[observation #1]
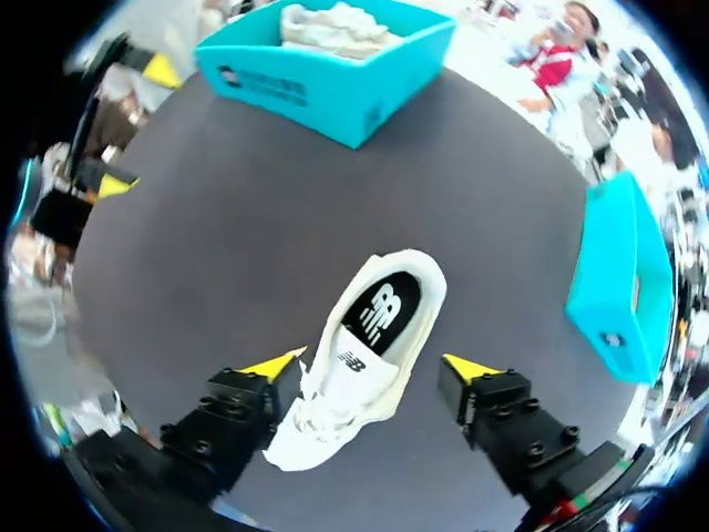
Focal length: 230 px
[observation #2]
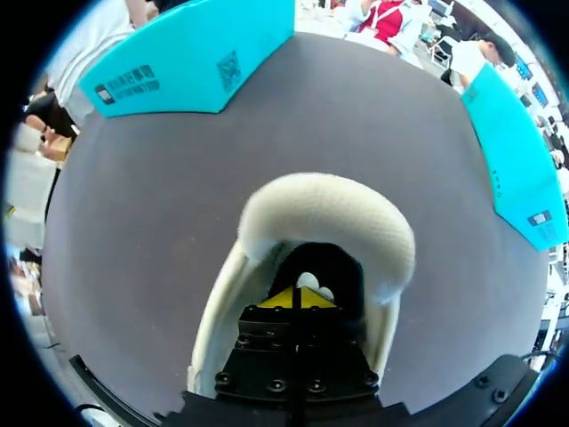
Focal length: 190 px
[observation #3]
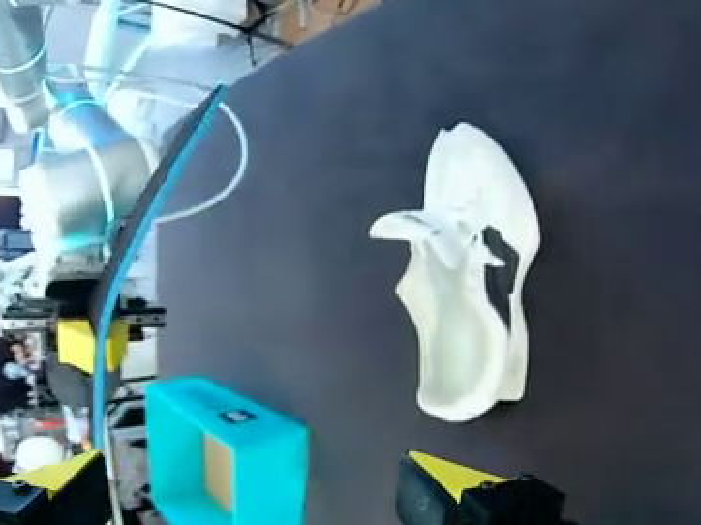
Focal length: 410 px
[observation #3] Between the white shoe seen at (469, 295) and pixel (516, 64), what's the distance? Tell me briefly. The real-world distance between the white shoe seen at (469, 295) and pixel (516, 64) is approximately 27.4 cm.
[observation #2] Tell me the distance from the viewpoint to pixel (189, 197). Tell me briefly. The z-distance from the camera to pixel (189, 197) is 15.6 cm.
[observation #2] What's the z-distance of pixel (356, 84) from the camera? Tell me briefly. The estimated depth of pixel (356, 84) from the camera is 20.6 cm.
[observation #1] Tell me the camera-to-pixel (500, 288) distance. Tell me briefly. In camera coordinates, pixel (500, 288) has a depth of 28.1 cm.
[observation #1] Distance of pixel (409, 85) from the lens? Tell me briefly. Pixel (409, 85) sits 26.8 cm from the camera.
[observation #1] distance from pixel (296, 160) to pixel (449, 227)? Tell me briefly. Taking depth into account, pixel (296, 160) and pixel (449, 227) are 22.6 cm apart.
